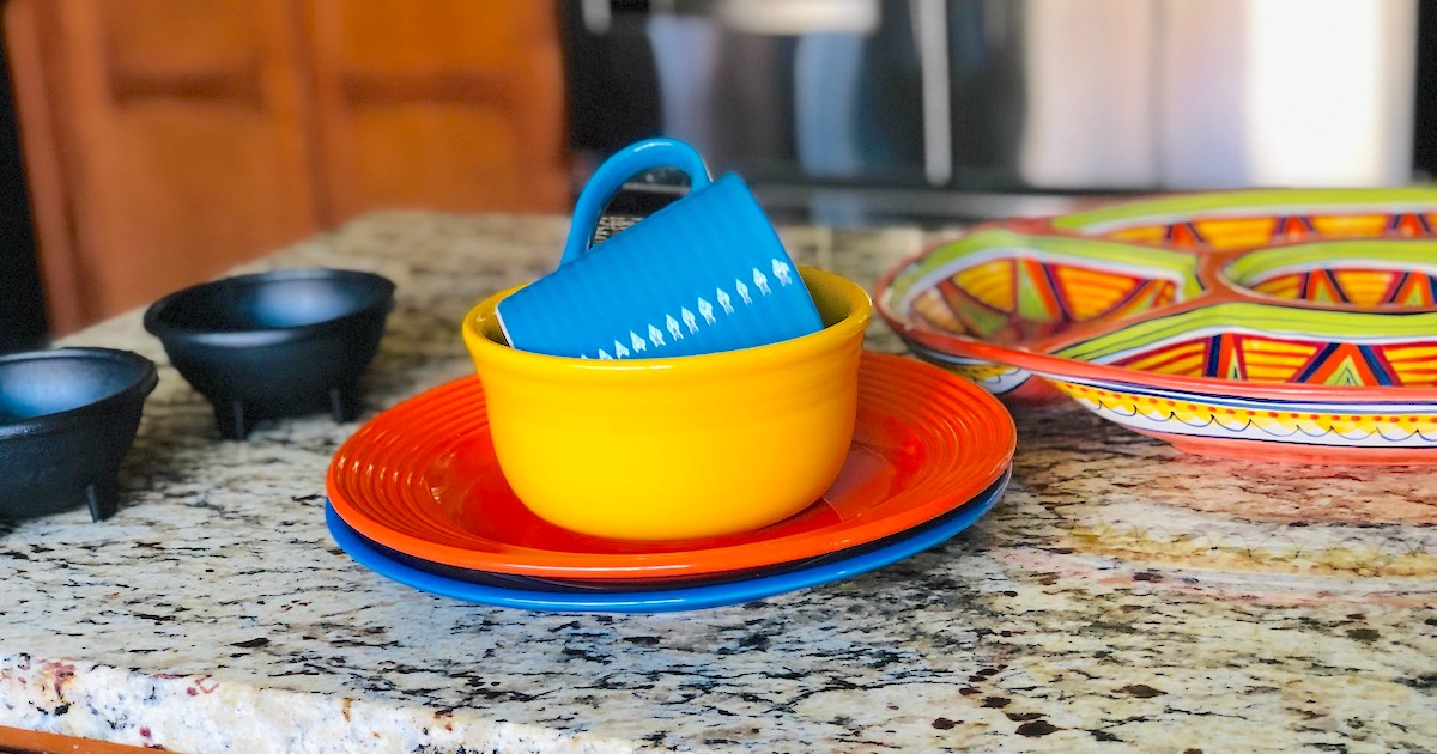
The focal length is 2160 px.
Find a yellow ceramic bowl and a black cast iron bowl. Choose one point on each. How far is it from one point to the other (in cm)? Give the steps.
Yellow ceramic bowl: at (675, 425), depth ≈ 81.2 cm
Black cast iron bowl: at (274, 340), depth ≈ 101.3 cm
Difference across the image ≈ 19.5 cm
Depth difference = 101.3 - 81.2 = 20.1 cm
Distance = √(difference across the image² + depth difference²) = √(19.5² + 20.1²) = 28.0 cm
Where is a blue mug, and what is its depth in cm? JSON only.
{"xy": [662, 274], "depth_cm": 83.3}
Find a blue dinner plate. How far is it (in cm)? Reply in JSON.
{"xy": [664, 596], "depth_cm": 78.1}
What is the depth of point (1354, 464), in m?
0.927
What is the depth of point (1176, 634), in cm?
78.6
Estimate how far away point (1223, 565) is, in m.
0.840
